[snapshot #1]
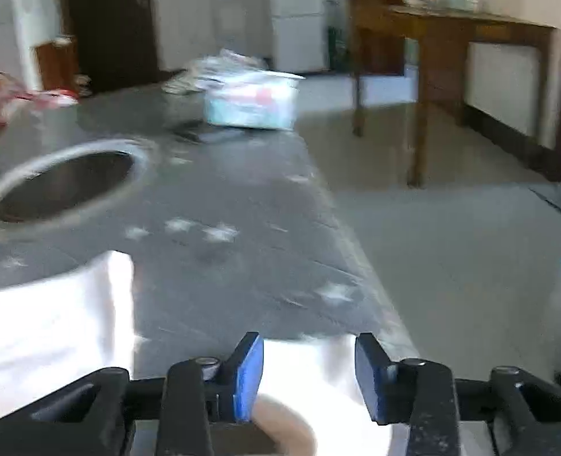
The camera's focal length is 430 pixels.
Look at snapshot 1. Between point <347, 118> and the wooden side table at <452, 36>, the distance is 1.3 meters.
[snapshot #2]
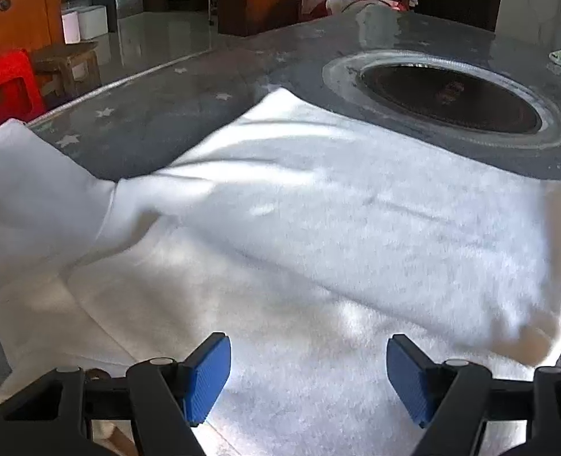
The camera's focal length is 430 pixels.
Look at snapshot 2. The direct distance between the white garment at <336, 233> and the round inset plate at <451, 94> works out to 0.3 meters.
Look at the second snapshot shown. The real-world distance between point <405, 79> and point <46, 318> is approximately 0.5 meters.
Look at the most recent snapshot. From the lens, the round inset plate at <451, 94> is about 0.5 meters away.
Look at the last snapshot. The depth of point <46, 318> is 0.2 meters.
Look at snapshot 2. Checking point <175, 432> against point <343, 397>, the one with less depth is point <175, 432>.
